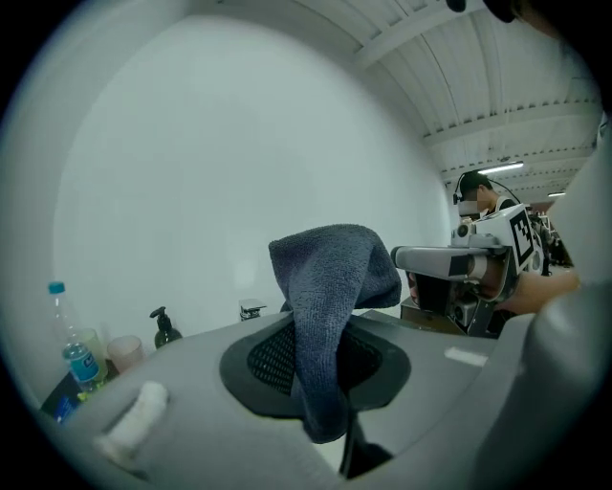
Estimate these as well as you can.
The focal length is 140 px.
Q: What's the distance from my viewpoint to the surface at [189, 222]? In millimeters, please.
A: 260 millimetres.
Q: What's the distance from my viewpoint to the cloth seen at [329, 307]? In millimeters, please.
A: 79 millimetres.
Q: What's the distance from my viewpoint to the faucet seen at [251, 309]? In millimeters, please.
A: 250 millimetres.
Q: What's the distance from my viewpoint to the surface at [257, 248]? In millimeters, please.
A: 345 millimetres.
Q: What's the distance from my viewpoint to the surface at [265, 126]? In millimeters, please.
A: 361 millimetres.
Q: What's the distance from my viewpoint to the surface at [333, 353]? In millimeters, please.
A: 74 millimetres.
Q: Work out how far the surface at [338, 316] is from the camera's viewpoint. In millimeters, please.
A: 77 millimetres.
